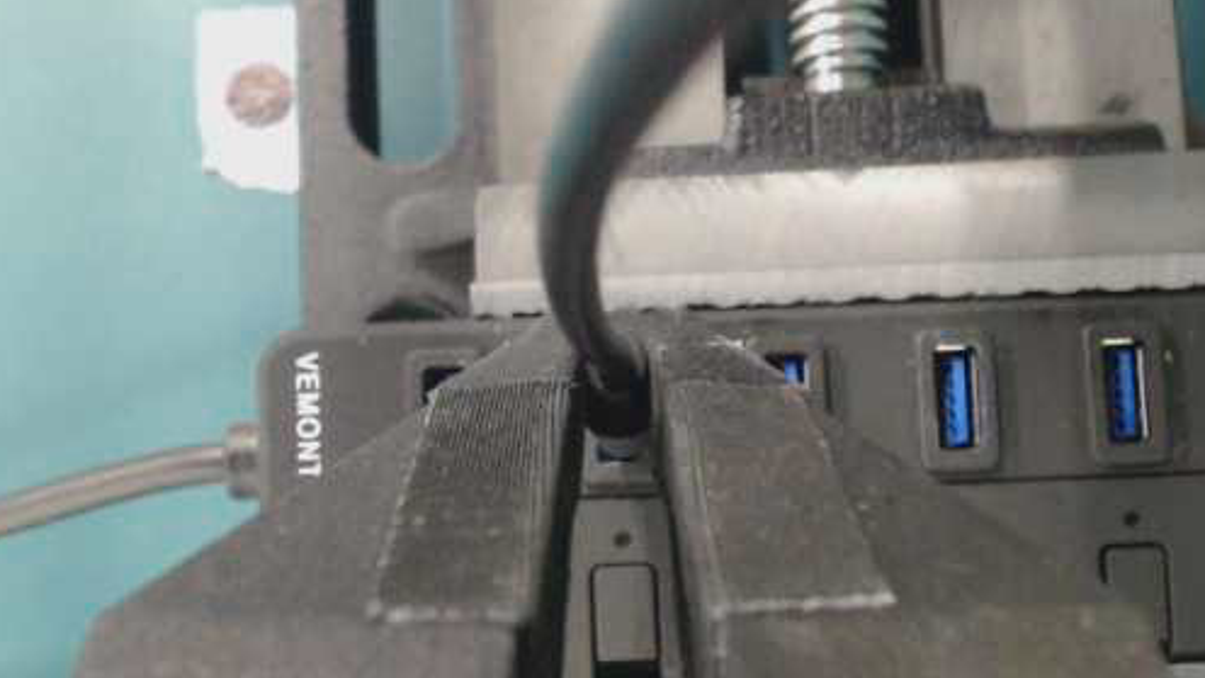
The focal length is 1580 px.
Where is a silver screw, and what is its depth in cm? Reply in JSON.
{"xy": [836, 10], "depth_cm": 21.1}
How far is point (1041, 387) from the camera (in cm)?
19.4
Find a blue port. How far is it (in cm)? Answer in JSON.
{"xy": [955, 358], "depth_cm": 19.5}
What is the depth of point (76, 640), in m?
0.247
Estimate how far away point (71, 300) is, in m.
0.253
